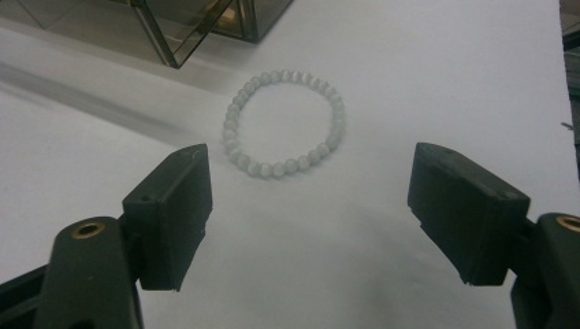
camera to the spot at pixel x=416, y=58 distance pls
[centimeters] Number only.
17.2
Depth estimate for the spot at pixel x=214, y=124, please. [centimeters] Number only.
14.9
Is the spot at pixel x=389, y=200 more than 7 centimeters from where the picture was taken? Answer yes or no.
yes
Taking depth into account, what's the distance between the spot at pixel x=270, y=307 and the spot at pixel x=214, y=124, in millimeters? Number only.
89
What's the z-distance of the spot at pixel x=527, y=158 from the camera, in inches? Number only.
5.3
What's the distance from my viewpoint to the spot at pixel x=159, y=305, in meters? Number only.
0.105
